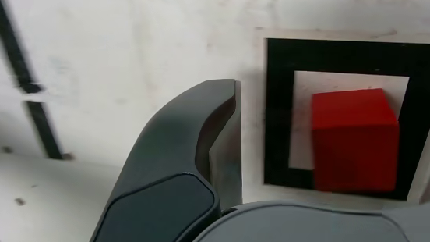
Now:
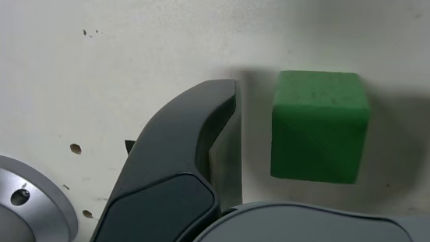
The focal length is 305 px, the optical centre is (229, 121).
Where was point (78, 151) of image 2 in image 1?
out of view
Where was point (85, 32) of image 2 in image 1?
out of view
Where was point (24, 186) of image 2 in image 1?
out of view
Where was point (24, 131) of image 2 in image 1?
out of view
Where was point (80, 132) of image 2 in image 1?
out of view
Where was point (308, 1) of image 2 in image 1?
out of view
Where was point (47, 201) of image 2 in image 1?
out of view
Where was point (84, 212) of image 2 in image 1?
out of view
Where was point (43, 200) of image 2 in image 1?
out of view
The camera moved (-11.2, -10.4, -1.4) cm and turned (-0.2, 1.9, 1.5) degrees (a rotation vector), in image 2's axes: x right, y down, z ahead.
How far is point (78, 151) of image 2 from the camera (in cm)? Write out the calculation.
In image 1: out of view, so can't triangulate
Estimated depth ≈ 21.1 cm
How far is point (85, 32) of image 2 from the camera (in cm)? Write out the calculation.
In image 1: out of view, so can't triangulate
Estimated depth ≈ 16.4 cm
